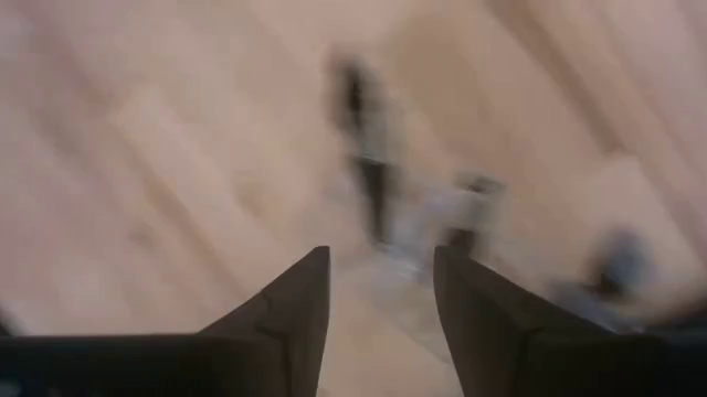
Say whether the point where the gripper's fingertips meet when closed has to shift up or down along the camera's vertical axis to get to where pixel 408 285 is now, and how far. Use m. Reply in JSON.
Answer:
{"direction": "down", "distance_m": 0.043}

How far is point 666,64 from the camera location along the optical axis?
0.214m

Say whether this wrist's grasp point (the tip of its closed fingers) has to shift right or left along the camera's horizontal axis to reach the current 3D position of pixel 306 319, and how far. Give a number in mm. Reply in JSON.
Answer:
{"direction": "left", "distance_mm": 19}

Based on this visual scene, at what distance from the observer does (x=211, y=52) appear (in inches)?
9.64

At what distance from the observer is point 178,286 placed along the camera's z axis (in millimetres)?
284

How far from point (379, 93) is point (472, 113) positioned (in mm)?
62

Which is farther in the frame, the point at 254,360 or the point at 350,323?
the point at 350,323

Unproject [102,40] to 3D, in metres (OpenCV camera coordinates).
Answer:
(-0.176, -0.114, 0.252)

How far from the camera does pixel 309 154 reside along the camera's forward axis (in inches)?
9.87

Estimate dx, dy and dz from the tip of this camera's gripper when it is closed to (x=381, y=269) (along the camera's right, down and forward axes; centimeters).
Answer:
(1.2, 3.2, 15.2)

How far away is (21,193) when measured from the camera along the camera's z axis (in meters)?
0.285

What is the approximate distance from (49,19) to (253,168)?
179 mm

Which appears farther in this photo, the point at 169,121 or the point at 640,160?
the point at 169,121

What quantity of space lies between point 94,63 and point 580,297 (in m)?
0.383

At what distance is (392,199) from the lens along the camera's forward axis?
0.250 metres

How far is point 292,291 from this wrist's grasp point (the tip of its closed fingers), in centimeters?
4.2

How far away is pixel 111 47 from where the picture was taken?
0.253m

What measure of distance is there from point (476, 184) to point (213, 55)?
0.654ft

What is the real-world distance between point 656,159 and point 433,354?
0.198 m

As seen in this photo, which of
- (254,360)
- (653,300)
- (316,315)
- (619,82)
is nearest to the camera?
(254,360)

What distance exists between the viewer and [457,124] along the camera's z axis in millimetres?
235

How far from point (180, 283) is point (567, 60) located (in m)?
0.316

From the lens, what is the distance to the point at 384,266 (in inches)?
10.24

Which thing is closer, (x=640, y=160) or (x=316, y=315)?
(x=316, y=315)

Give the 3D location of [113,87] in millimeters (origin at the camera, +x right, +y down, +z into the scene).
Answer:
(-172, -82, 258)

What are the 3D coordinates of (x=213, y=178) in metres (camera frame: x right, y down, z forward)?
(-0.100, -0.017, 0.263)

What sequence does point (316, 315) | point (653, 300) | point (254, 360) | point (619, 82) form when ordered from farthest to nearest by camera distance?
point (653, 300)
point (619, 82)
point (316, 315)
point (254, 360)
